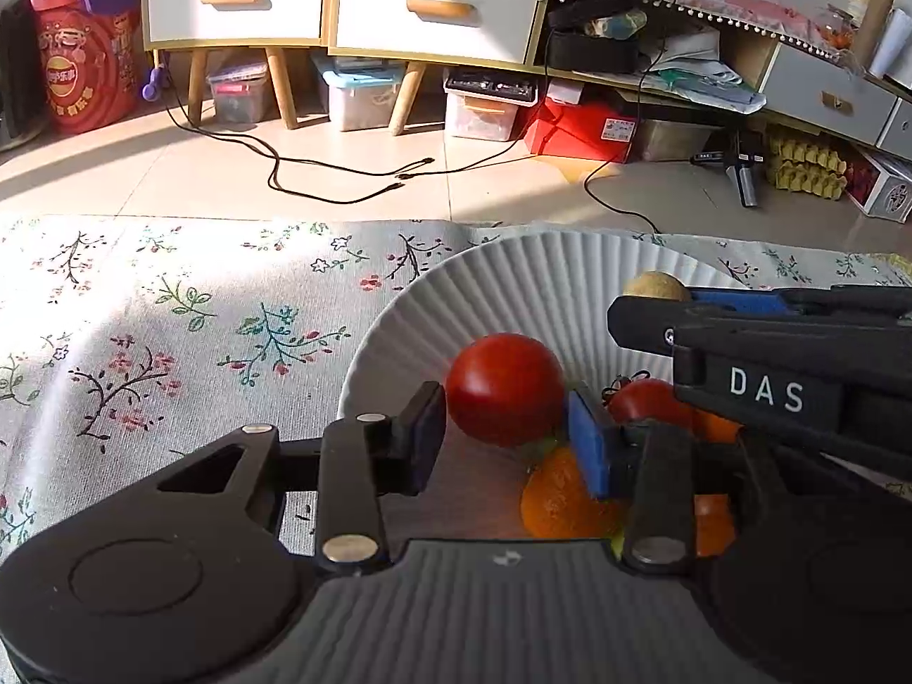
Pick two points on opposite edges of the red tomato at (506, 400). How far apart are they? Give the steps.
True size ≈ 3.3 cm
Edges: (495, 335), (514, 445)
Size in pixels = √((514 − 495)² + (445 − 335)²) = 112 px
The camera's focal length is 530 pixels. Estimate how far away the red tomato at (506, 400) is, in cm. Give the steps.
Depth = focal length × true size / size in pixels = 530 × 3.3 / 112 = 15.6 cm
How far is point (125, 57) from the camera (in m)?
0.815
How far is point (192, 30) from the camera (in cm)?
73.7
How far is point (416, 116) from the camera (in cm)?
100.9
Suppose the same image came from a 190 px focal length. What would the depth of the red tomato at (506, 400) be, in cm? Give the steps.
Depth = focal length × true size / size in pixels = 190 × 3.3 / 112 = 5.6 cm
